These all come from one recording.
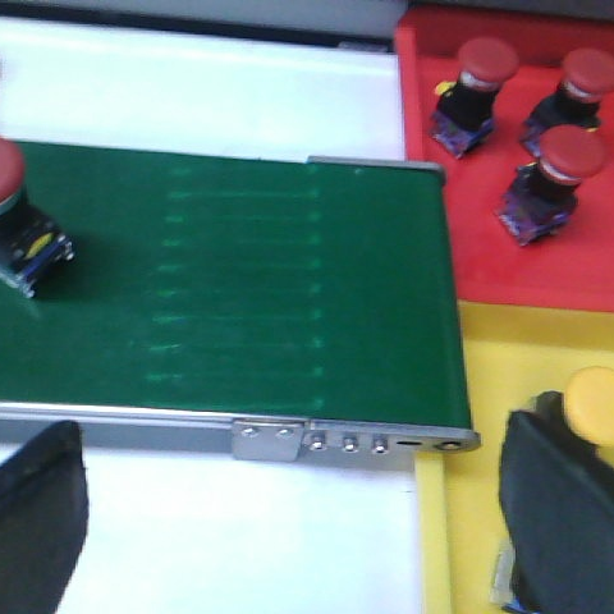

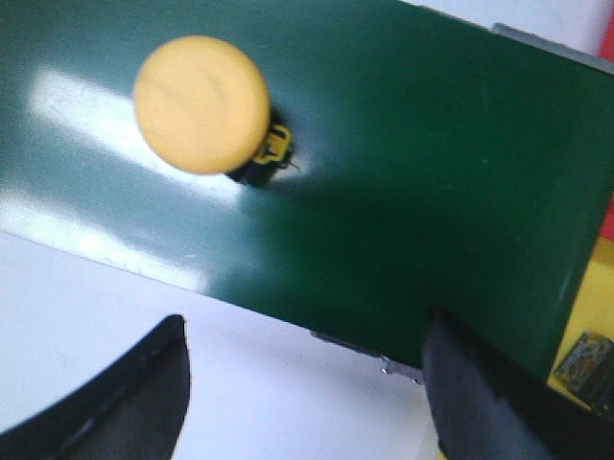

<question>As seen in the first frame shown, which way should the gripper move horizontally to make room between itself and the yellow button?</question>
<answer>Left.</answer>
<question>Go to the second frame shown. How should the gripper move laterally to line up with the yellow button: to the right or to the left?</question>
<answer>Left.</answer>
